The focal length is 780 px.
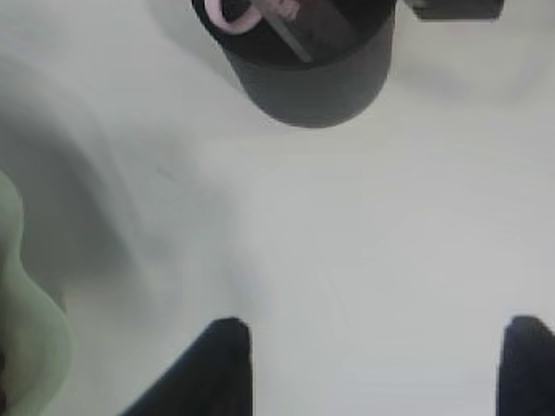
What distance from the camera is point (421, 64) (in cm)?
39.5

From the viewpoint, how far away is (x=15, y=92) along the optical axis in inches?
16.51

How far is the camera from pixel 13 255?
34.7cm

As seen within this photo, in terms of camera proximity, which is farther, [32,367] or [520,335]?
[32,367]

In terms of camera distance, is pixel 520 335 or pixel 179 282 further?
pixel 179 282

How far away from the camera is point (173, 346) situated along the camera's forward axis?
1.285 ft

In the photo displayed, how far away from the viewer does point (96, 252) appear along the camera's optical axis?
403mm

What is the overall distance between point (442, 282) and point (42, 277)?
19.6 centimetres

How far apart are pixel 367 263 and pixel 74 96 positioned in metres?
0.172

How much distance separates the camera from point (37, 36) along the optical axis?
42.2cm

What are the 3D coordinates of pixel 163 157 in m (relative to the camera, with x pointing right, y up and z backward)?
(-0.057, 0.026, -0.405)

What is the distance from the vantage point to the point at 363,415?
1.234 feet

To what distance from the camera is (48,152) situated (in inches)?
16.26

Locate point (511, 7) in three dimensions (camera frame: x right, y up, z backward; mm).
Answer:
(121, 104, -394)

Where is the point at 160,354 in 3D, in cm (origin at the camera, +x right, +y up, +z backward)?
(-5.5, -7.0, -39.2)

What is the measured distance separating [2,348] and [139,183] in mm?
99

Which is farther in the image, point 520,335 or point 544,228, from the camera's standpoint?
point 544,228

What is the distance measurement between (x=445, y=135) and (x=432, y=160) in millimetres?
15

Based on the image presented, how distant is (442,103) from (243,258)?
127 millimetres

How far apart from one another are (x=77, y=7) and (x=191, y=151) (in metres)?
0.099

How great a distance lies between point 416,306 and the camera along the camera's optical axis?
1.246 feet
